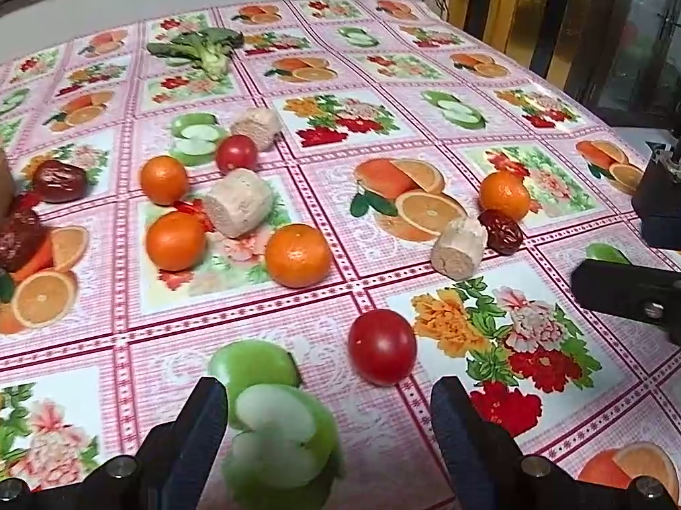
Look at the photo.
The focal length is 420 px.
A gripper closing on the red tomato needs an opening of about 29 mm.
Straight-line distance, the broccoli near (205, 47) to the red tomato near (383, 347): 414 mm.
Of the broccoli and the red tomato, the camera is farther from the broccoli.
